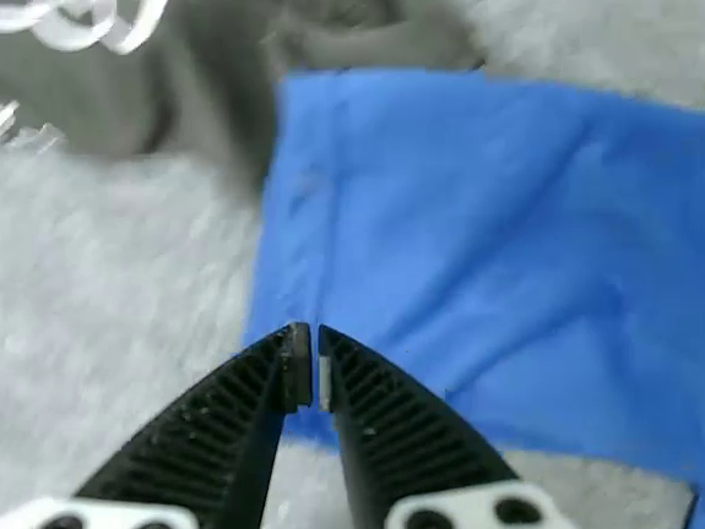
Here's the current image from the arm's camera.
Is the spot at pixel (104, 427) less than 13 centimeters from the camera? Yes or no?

no

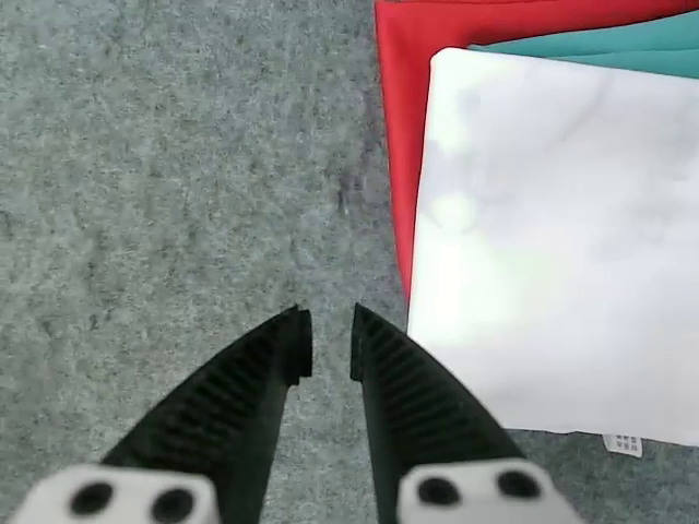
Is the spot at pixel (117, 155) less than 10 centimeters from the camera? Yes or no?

no

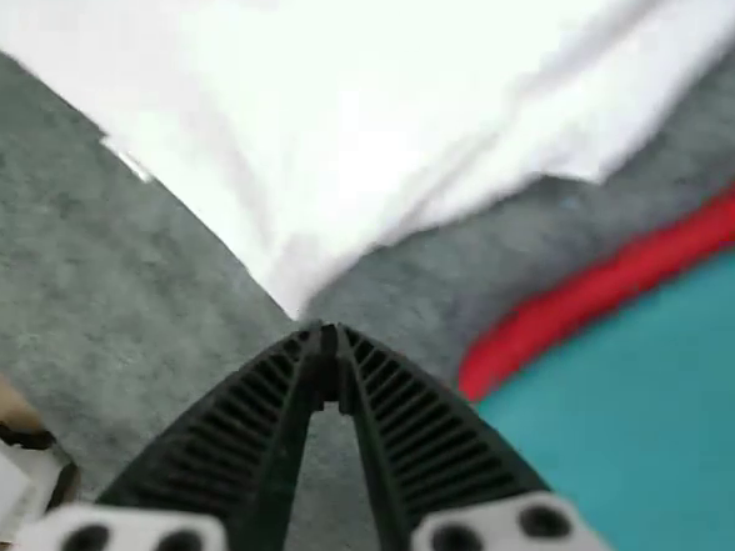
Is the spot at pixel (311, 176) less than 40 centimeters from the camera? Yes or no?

yes

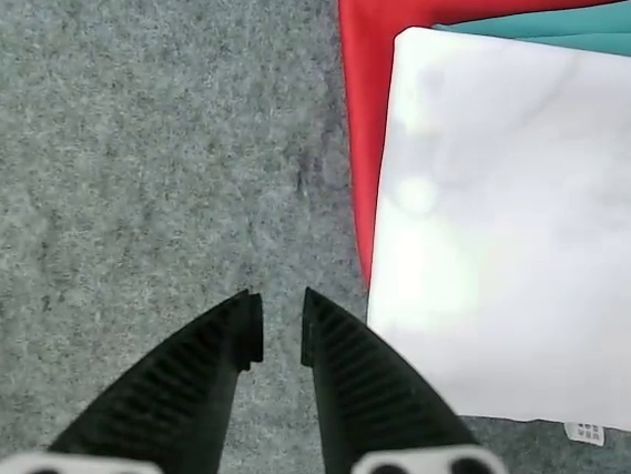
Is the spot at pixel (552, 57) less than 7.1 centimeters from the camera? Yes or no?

no

